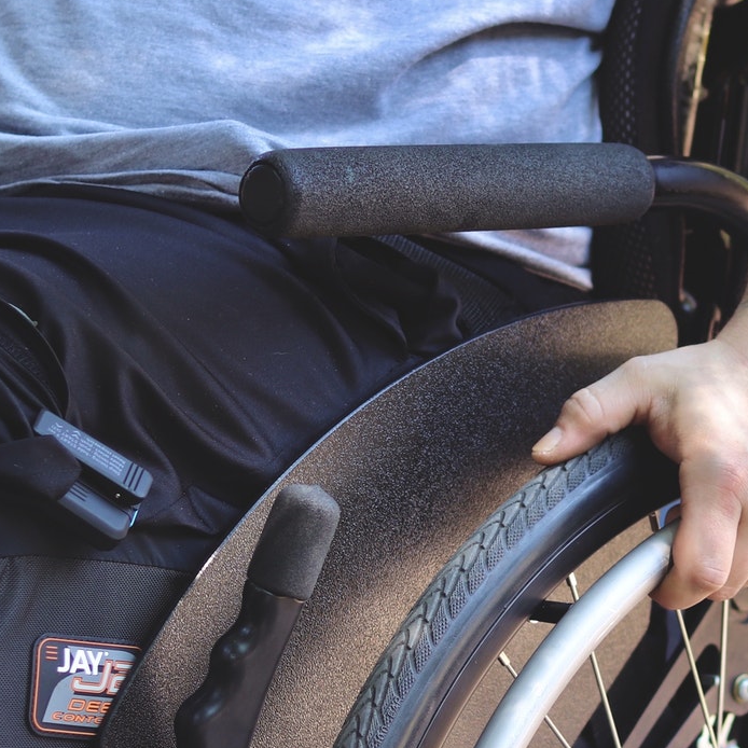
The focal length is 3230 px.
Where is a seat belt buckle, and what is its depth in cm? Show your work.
Location: (98, 481)
Edges: (46, 410), (130, 528)
Size in pixels = sqrt((130 - 46)^2 + (528 - 410)^2) = 145 px
Real size ≈ 6.1 cm
Depth = focal length * real size / size in pixels = 3230 * 6.1 / 145 = 135.9 cm
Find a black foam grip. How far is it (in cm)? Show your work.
Location: (441, 188)
Edges: (238, 196), (648, 183)
Size in pixels = sqrt((648 - 238)^2 + (196 - 183)^2) = 410 px
Real size ≈ 17.5 cm
Depth = focal length * real size / size in pixels = 3230 * 17.5 / 410 = 137.9 cm
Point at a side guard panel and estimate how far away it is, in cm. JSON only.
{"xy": [381, 532], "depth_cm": 148.2}
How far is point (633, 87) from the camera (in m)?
1.628
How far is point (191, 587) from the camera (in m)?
1.393
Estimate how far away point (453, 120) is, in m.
1.564
